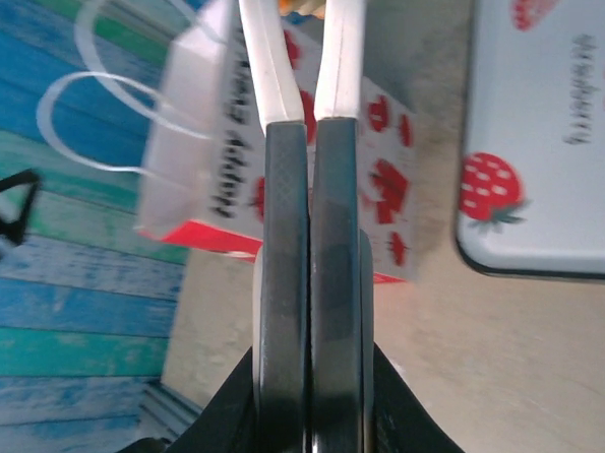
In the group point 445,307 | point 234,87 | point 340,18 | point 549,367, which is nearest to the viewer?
point 340,18

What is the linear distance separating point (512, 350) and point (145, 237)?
72.1 centimetres

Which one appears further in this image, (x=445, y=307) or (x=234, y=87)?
(x=445, y=307)

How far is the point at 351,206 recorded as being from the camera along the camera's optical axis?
0.08 meters

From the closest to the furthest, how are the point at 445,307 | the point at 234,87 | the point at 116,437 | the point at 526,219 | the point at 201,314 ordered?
the point at 234,87
the point at 526,219
the point at 445,307
the point at 201,314
the point at 116,437

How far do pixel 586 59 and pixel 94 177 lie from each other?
787mm

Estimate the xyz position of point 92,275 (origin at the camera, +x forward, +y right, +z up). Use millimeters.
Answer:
(771, -406, -95)

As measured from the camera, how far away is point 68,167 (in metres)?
0.74

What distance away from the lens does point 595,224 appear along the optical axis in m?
0.32

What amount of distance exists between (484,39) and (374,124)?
0.527 feet

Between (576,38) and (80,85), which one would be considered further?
(80,85)

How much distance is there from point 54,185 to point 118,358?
0.36 meters

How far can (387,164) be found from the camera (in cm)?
43.2

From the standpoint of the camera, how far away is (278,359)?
6.9 centimetres

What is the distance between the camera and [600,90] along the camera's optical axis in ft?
1.12

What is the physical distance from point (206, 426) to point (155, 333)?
0.88 metres

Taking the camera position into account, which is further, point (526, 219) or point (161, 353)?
point (161, 353)

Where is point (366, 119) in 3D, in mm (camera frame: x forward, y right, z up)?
(415, 67, 112)

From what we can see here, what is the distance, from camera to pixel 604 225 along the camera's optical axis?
1.035ft

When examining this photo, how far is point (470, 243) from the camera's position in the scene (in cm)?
39.1

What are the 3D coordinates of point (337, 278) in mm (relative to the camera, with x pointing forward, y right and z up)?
(71, 6, -9)

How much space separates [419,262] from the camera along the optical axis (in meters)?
0.44

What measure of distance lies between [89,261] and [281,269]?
806 mm
